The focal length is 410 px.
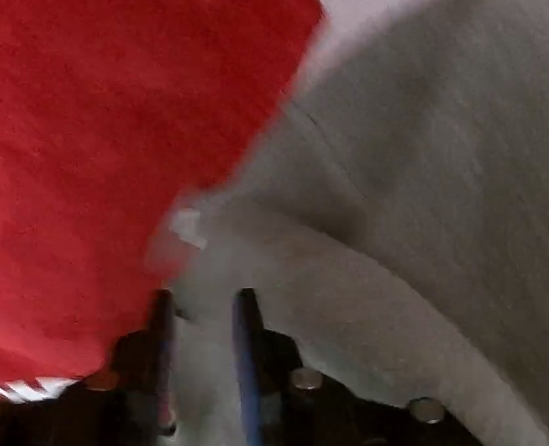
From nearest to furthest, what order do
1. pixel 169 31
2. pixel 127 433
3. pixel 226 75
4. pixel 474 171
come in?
pixel 127 433, pixel 474 171, pixel 169 31, pixel 226 75

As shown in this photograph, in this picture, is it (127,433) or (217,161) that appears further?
(217,161)

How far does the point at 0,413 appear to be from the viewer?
0.205 ft

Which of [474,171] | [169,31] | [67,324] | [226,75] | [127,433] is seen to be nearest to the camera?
[127,433]

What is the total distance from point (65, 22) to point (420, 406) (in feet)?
0.484

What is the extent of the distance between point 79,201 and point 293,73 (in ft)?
0.395

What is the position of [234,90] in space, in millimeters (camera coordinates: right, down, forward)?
(-17, -60, 177)

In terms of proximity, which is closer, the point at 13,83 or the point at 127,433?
the point at 127,433

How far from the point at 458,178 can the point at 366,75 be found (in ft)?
0.155

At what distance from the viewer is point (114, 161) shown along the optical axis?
6.90 inches

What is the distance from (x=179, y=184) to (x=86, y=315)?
154 millimetres

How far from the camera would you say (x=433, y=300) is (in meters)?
0.120

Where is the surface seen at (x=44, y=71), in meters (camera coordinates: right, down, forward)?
(-0.080, -0.054, 0.118)

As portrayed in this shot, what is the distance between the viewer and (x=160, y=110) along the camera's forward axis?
165 mm

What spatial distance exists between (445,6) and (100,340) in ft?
1.168

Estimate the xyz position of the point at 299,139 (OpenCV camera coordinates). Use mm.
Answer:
(11, -34, 165)

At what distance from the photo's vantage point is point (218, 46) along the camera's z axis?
0.153m

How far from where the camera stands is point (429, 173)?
0.381ft

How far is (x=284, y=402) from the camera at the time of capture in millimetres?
80

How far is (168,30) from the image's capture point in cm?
13.4

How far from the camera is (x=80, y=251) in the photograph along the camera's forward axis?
0.720ft

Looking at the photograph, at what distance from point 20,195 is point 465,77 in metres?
0.186

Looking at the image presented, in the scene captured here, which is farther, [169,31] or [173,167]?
[173,167]
